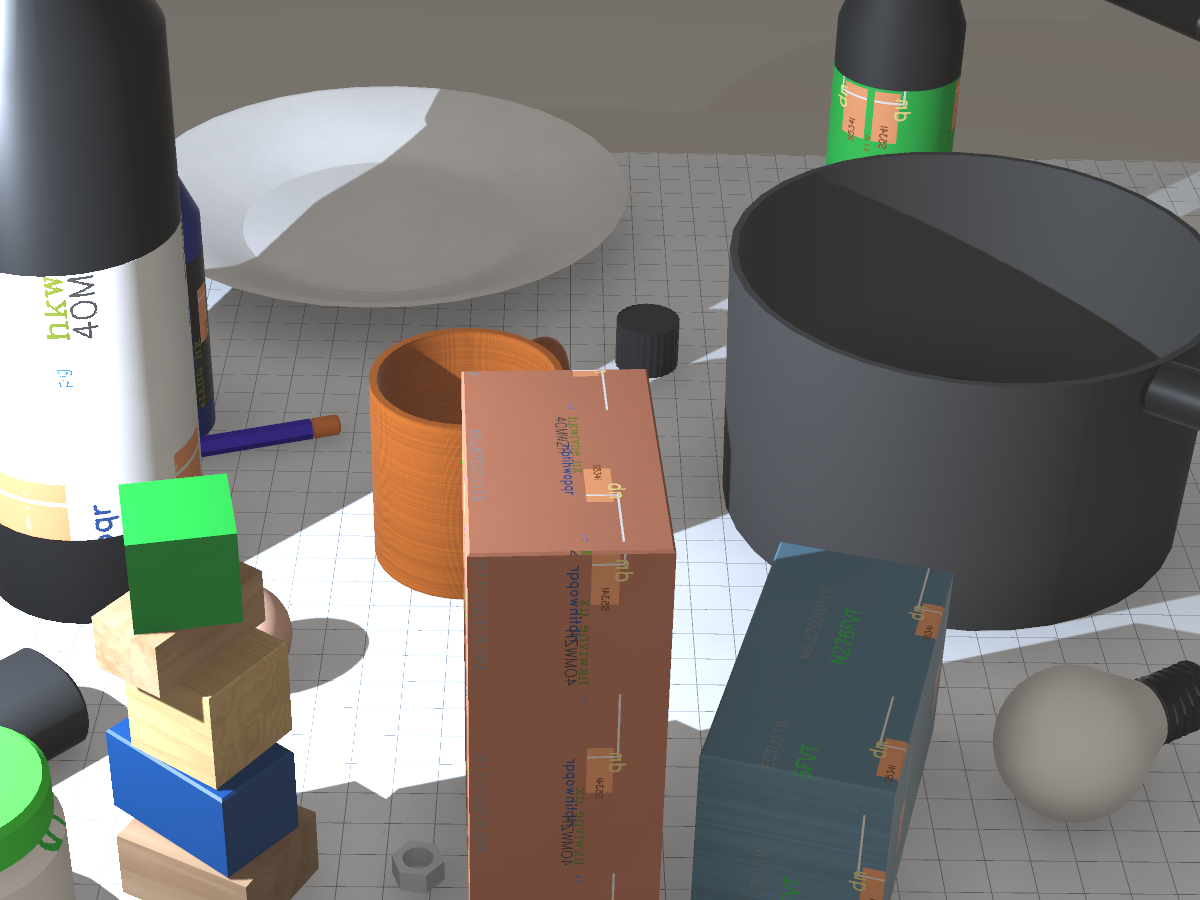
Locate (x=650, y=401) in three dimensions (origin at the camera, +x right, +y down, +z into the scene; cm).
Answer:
(1.6, -1.5, 74.9)

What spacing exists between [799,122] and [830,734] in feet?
7.87

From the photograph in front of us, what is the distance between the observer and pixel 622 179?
1210 mm

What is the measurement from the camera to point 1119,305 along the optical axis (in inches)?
40.62

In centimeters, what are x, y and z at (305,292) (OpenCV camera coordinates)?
(-14.2, -7.6, 113.3)

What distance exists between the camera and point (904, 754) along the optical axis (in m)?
0.76

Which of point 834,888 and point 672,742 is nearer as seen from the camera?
point 834,888

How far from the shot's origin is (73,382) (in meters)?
0.87

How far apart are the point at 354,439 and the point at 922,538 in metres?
0.27

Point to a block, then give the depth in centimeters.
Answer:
[203, 809], 76.1 centimeters

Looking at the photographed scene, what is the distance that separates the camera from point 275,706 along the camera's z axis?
0.77 meters

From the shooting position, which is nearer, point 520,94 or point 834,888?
point 834,888

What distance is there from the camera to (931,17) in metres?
1.08

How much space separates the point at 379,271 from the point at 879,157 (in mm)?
270

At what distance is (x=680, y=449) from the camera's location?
3.418 ft

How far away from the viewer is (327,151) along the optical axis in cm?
126.8

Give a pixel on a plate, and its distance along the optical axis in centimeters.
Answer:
[395, 195], 123.4 centimeters

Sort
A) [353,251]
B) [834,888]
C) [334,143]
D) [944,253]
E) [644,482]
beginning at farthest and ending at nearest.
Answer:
1. [334,143]
2. [353,251]
3. [944,253]
4. [834,888]
5. [644,482]

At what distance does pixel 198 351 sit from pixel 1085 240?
0.39 meters
